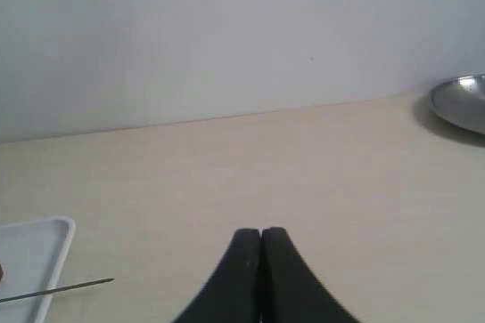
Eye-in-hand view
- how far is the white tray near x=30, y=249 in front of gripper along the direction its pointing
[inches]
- 11.3in more.
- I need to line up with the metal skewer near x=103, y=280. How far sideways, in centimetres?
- Approximately 13.9cm to the left.
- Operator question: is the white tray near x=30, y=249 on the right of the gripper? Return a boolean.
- False
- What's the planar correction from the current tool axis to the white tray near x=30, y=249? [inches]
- Move 9.0in to the left and 7.5in down.
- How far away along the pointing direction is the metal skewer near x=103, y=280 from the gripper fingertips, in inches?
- Approx. 9.3in.
